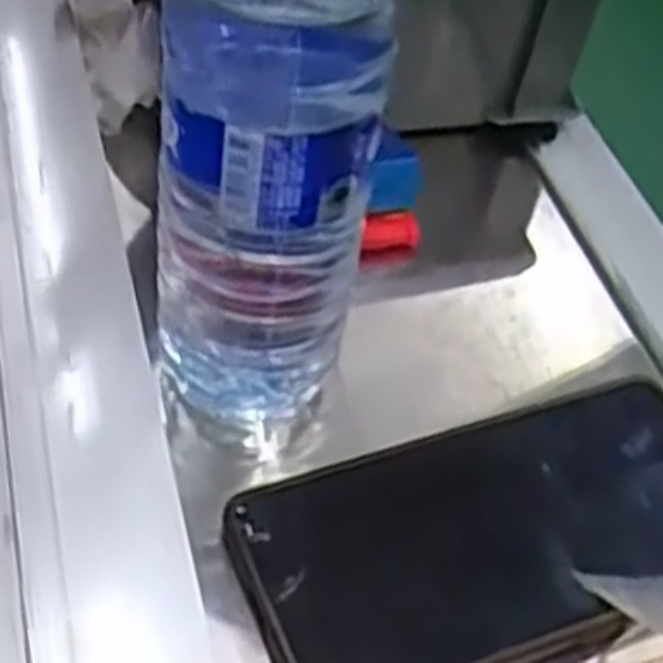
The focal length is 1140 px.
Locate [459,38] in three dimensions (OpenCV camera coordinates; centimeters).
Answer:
(5.4, -12.4, 48.2)

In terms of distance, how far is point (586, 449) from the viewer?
0.395m

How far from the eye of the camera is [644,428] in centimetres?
40.2

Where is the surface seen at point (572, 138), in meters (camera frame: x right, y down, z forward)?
(0.112, -0.090, 0.533)

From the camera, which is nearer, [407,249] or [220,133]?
[220,133]

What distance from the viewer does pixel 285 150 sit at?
306mm

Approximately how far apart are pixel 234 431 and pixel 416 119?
191mm

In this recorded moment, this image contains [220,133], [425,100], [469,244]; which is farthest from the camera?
[469,244]

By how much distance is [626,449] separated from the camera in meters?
0.398

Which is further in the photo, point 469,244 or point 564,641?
point 469,244

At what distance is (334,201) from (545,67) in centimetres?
22.0

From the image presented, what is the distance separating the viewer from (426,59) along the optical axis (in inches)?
18.97

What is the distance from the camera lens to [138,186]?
49.3 centimetres

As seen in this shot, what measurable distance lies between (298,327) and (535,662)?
0.126 meters

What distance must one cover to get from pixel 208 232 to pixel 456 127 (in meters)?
0.212

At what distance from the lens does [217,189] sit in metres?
0.321

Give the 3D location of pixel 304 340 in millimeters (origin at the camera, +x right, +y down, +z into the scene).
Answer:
(-9, 3, 385)

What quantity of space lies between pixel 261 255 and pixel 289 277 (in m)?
0.017

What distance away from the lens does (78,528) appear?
0.662 metres

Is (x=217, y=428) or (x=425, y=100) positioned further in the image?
(x=425, y=100)

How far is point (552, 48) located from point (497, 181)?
7.1 cm

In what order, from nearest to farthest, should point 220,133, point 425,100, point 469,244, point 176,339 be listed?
1. point 220,133
2. point 176,339
3. point 425,100
4. point 469,244

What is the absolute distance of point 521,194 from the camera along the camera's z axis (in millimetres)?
555
